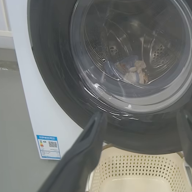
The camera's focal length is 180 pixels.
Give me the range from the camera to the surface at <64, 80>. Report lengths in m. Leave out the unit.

0.479

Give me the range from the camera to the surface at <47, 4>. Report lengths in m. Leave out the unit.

0.381

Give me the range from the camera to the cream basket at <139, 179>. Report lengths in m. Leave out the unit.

0.605

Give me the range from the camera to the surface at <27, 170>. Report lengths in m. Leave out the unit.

0.682

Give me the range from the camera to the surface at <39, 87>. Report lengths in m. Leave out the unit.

0.536

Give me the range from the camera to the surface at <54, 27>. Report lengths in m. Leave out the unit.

0.419

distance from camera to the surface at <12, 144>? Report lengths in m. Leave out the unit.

0.794

